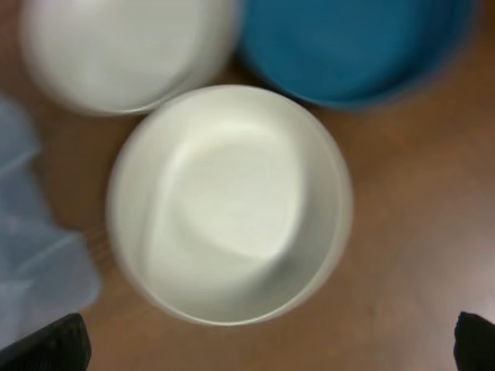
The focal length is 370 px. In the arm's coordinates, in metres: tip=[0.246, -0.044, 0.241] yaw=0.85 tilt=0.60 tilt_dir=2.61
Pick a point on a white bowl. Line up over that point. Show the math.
White bowl: pixel (230, 201)
Where the gripper would land: (299, 282)
Error right in the image ≈ -0.067 m
Error up in the image ≈ 0.077 m
Image right, in the arm's axes = (cos(yaw), sin(yaw)) = (cos(0.85), sin(0.85)) = (0.660, 0.751)
Image up, in the arm's axes = (-sin(yaw), cos(yaw)) = (-0.751, 0.660)
Move = error right · image right + error up · image up = -0.067 · (0.660, 0.751) + 0.077 · (-0.751, 0.660) = (-0.102, 0.001) m
New position = tip + move = (0.246, -0.044) + (-0.102, 0.001) = (0.144, -0.043) m
Distance to move = √((-0.102)² + 0.001²) = 0.102 m
Lined up already (within 0.02 m)? 0.102 ≥ 0.02, so no
